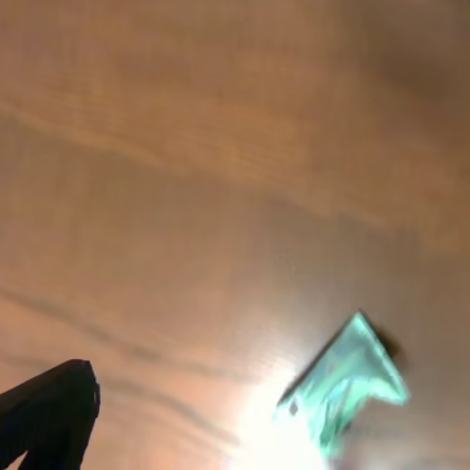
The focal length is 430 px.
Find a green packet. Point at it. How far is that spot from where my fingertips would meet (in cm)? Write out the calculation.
Where the fingertips would meet: pixel (294, 385), depth ≈ 9.5 cm
Green packet: pixel (353, 376), depth ≈ 37.0 cm
Forward = object depth - fingertip depth = 37.0 - 9.5 = 27.5 cm
Right of the fingertips ≈ 4.9 cm
Down from the fingertips ≈ 8.9 cm
Straight-line distance = sqrt(forward^2 + right^2 + down^2) = sqrt(27.5^2 + 4.9^2 + 8.9^2) = 29.3 cm
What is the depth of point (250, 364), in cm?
43.0
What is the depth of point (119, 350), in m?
0.450
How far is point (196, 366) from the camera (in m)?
0.438
